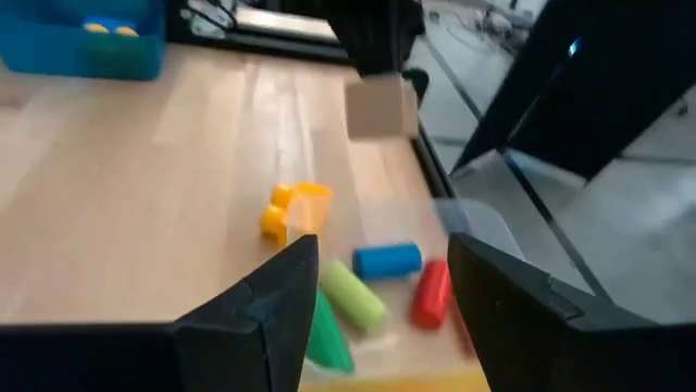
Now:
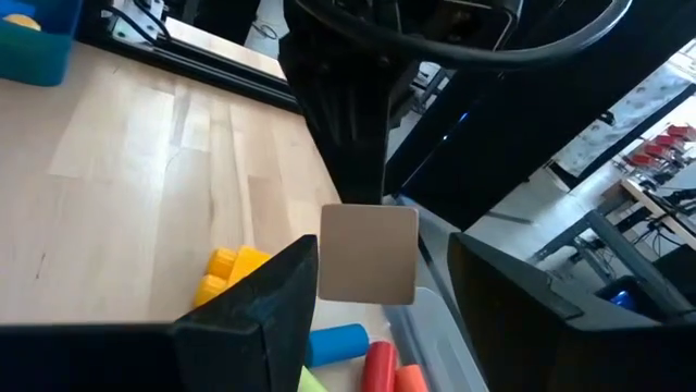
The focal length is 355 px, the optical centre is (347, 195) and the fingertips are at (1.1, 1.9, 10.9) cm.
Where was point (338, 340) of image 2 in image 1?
[390, 257]
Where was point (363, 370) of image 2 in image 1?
[417, 287]
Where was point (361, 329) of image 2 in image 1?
[415, 249]
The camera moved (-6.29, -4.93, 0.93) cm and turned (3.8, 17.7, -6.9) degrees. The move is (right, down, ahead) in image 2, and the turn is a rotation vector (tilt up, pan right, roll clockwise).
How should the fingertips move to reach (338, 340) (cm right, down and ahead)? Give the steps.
Same point in image 1: (390, 257)
Lens distortion: small
Without the rotation = (390, 257) rotated by (-3.8, -17.7, 6.9) degrees = (270, 281)
Parallax in x = 270 − 338 = -68 px
Pixels from centre = 270 − 347 = -77 px
Depth = (focal length × move right − pixels from centre × move ahead) / parallax = (355 × (-6.29) − (-77) × 0.93) / (-68) = (-2232.95 − (-71.61)) / (-68) = -2161.34 / (-68) = 31.8 cm
Right of the camera = (x − centre x) × depth / focal length = (338 − 347) × 31.8 / 355 = -0.8 cm
Down from the camera = (y − centre y) × depth / focal length = (340 − 195) × 31.8 / 355 = 13.0 cm
From the fingertips = (right, down, depth) − fingertips = (-0.8, 13.0, 31.8) − (1.1, 1.9, 10.9) = (-1.9, 11.1, 20.9) cm
Between the fingers? no
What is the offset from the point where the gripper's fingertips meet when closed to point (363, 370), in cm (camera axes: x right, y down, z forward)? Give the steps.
Same point in image 1: (417, 287)
Lens distortion: small
Without the rotation = (417, 287) rotated by (-3.8, -17.7, 6.9) degrees = (294, 313)
Parallax in x = 294 − 363 = -69 px
Pixels from centre = 294 − 347 = -53 px
Depth = (focal length × move right − pixels from centre × move ahead) / parallax = (355 × (-6.29) − (-53) × 0.93) / (-69) = (-2232.95 − (-49.29)) / (-69) = -2183.66 / (-69) = 31.6 cm
Right of the camera = (x − centre x) × depth / focal length = (363 − 347) × 31.6 / 355 = 1.4 cm
Down from the camera = (y − centre y) × depth / focal length = (370 − 195) × 31.6 / 355 = 15.6 cm
From the fingertips = (right, down, depth) − fingertips = (1.4, 15.6, 31.6) − (1.1, 1.9, 10.9) = (0.3, 13.7, 20.7) cm
Between the fingers? no
